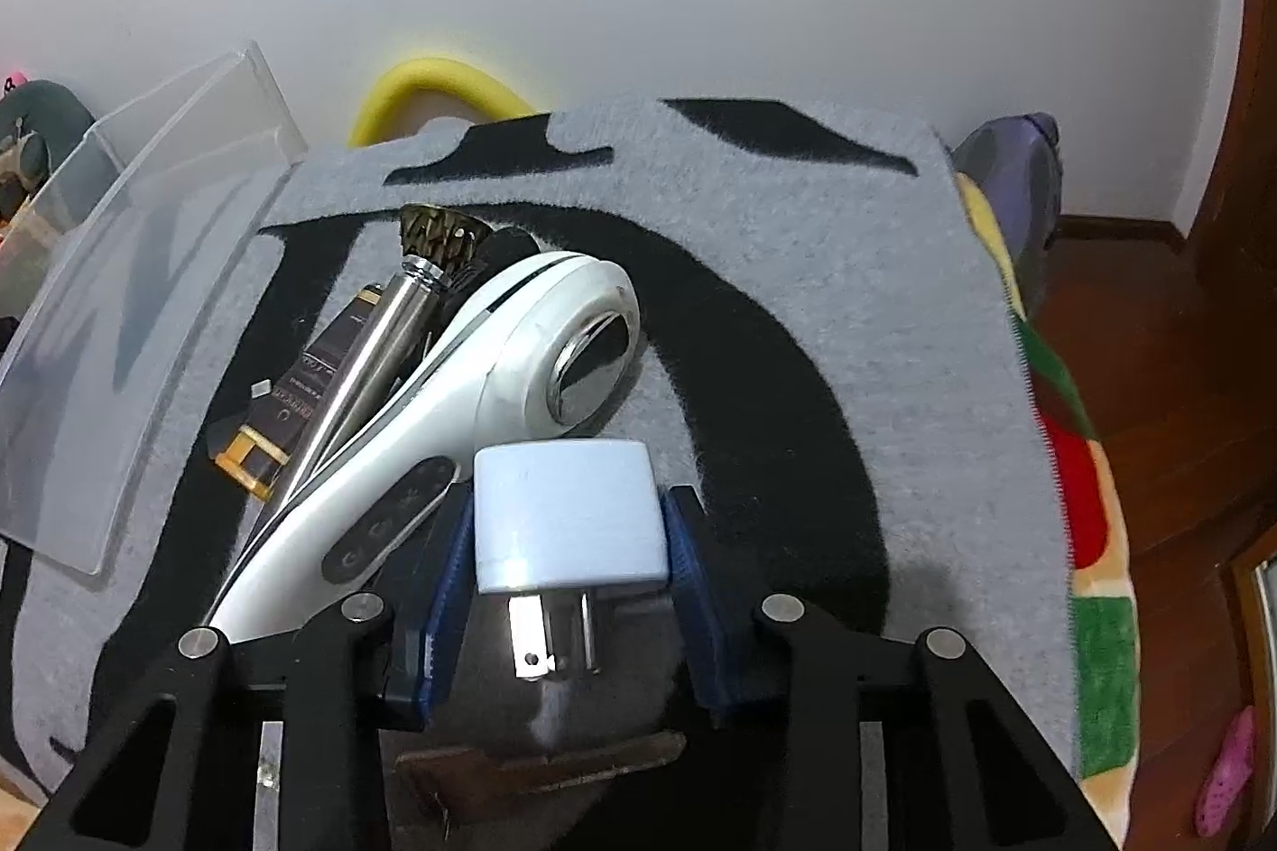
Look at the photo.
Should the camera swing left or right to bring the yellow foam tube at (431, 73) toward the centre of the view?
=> left
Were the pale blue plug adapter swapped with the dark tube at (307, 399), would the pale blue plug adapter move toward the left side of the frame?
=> yes
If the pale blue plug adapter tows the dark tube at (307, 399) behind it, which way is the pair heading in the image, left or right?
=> right
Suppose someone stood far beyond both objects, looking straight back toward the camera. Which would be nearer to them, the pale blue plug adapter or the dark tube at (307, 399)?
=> the dark tube
